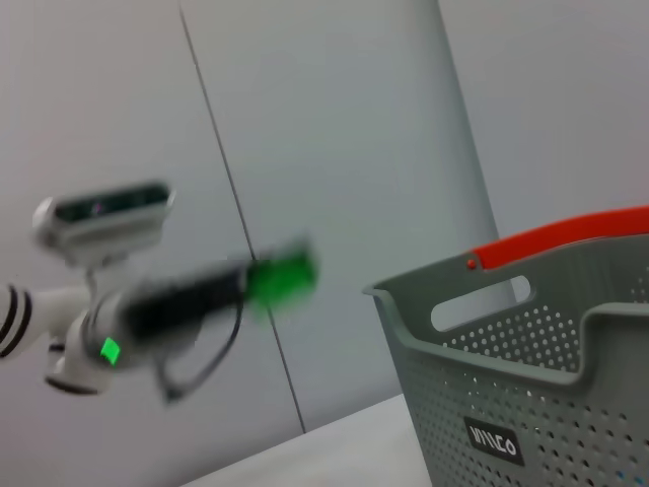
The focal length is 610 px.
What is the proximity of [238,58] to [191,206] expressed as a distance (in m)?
0.206

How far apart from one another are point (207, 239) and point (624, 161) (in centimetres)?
50.1

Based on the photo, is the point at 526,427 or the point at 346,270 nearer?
the point at 526,427

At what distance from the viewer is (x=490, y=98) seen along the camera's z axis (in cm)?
82.9

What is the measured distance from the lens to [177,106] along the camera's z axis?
31.10 inches

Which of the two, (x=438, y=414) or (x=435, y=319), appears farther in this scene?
(x=435, y=319)

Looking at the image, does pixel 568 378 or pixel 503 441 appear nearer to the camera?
pixel 568 378

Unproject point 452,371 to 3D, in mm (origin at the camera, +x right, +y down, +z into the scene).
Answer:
(79, 83, 402)

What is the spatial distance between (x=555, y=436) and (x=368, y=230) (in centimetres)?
56.9

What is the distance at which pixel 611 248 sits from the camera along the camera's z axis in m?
0.579

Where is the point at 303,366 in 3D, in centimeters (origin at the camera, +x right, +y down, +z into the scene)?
(-3.9, 16.7, 84.2)

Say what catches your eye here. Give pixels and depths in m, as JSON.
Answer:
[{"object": "storage bin", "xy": [528, 374], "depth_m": 0.314}]

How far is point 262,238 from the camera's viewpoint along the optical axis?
0.825 meters

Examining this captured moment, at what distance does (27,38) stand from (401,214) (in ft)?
1.724

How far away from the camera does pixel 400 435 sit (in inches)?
27.88

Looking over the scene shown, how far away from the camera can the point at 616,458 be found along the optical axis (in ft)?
0.929

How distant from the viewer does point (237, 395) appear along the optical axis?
0.812 m

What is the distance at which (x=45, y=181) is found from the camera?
2.434ft
